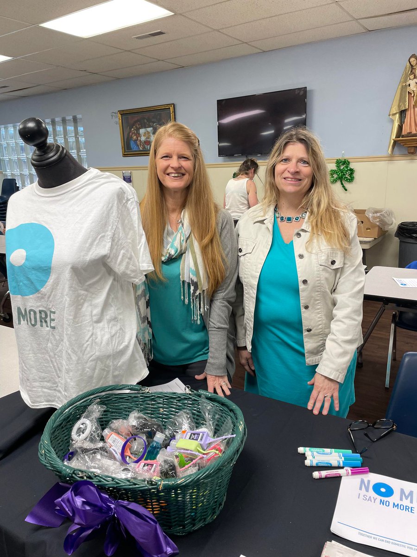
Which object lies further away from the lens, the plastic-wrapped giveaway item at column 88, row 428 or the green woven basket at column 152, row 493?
The plastic-wrapped giveaway item, by depth.
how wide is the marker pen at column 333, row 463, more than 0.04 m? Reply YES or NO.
NO
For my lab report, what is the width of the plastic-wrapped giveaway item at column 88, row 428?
0.07 m
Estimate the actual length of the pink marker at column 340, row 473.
Best guess, 0.13 m.
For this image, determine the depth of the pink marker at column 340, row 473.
I'd say 1.25 m.
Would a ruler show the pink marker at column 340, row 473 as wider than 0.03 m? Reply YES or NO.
NO
